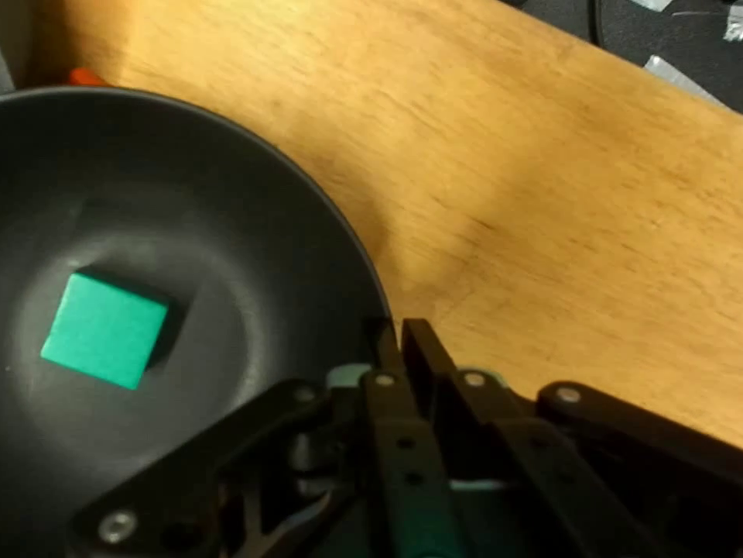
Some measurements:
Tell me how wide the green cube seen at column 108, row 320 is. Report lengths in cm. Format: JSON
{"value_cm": 3.4}
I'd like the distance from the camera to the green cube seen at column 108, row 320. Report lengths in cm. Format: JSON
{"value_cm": 19.6}
